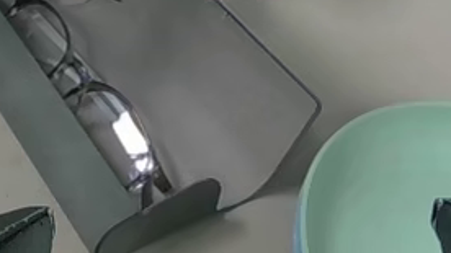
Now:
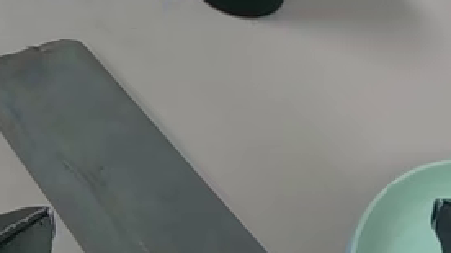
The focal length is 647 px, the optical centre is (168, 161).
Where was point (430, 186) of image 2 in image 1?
[392, 130]
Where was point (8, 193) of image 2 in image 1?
out of view
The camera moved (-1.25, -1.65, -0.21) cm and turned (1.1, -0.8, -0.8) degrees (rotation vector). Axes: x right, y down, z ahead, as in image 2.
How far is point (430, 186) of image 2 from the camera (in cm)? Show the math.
In image 1: (392, 130)
Lens distortion: small
Corrected for the turn = (392, 130) rotated by (-1.1, 0.8, 0.8) degrees = (402, 146)
Parallax in y = 146 - 186 = -40 px
Pixels from centre = 146 - 161 = -15 px
Depth = (focal length * move down - pixels from centre * move ahead) / parallax = (647 * (-1.65) - (-15) * (-0.21)) / (-40) = (-1067.55 - 3.15) / (-40) = -1070.7 / (-40) = 26.8 cm
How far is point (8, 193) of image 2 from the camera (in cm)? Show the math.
In image 1: out of view, so can't triangulate
Estimated depth: about 24.9 cm
